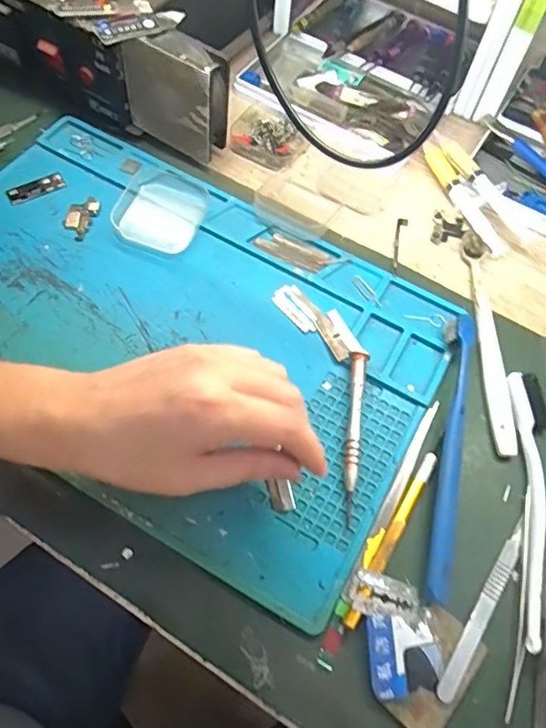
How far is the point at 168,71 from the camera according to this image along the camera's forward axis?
15.01 inches

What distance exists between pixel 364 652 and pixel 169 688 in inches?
29.73

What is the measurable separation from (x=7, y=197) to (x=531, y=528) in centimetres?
44.1

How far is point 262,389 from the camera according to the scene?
27.1 centimetres

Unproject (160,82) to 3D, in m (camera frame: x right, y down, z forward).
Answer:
(-0.085, -0.212, 0.401)

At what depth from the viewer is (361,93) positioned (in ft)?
1.647

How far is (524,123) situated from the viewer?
0.496m

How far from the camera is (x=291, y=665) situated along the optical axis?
283 millimetres

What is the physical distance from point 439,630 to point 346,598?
5.3 centimetres

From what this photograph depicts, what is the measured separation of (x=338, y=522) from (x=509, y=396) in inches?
5.82

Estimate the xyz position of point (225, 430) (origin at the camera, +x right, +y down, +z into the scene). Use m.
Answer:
(-0.022, 0.032, 0.253)

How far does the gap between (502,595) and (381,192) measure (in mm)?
318

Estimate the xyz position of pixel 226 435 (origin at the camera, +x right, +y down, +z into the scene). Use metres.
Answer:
(-0.022, 0.034, 0.254)

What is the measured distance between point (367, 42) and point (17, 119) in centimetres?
33.6

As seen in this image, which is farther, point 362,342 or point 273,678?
point 362,342

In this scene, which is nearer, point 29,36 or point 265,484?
point 265,484

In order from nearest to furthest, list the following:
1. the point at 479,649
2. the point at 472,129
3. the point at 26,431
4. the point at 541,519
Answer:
the point at 26,431 < the point at 479,649 < the point at 541,519 < the point at 472,129

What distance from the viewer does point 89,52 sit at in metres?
0.400

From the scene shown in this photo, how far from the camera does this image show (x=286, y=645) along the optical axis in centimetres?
28.8

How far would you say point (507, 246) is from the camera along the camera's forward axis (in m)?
0.433

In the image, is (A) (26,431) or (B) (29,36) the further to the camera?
(B) (29,36)

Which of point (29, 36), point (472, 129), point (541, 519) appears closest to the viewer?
point (541, 519)

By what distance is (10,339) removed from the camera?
0.364 meters
